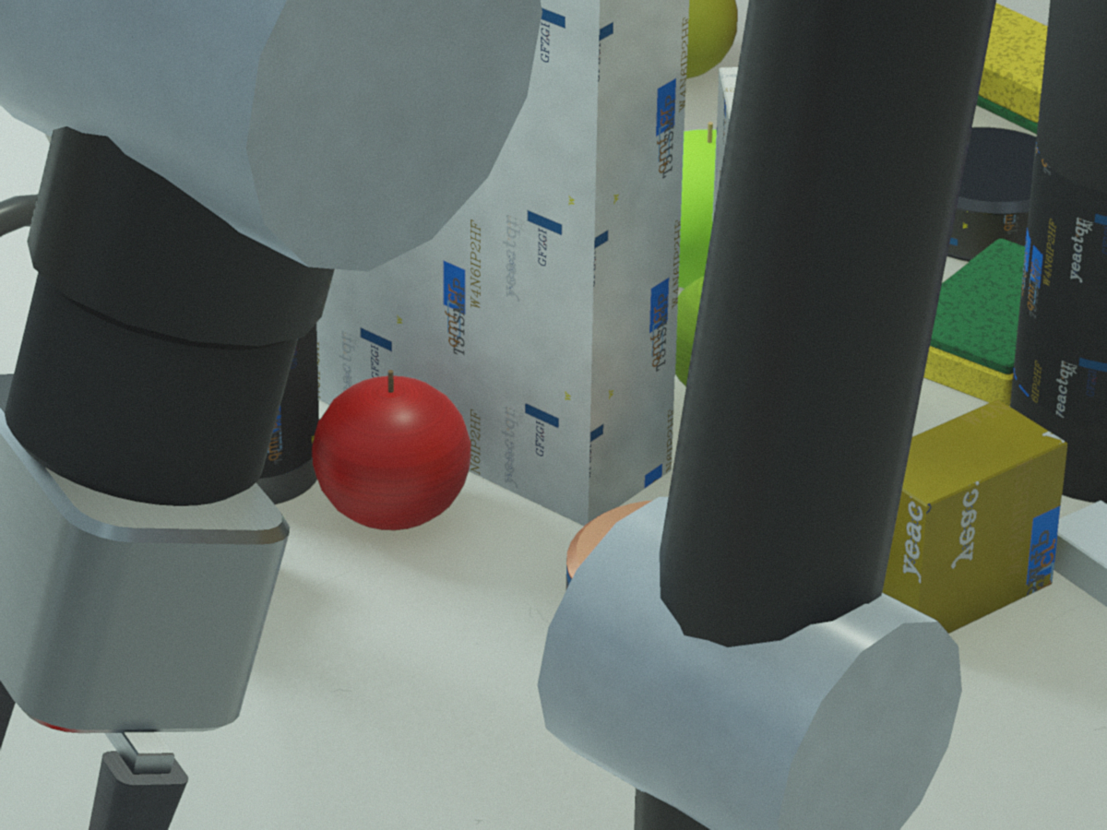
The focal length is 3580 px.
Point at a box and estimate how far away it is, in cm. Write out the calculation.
Location: (977, 515)
Edge pixels: (959, 628), (1002, 403)
Span in the image = √((1002 - 959)² + (628 - 403)²) = 229 px
True span ≈ 9.7 cm
Distance = focal length × true span / span in the image = 3580 × 9.7 / 229 = 151.6 cm
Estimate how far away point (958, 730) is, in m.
1.444
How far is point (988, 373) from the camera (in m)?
1.640
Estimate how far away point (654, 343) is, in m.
1.548
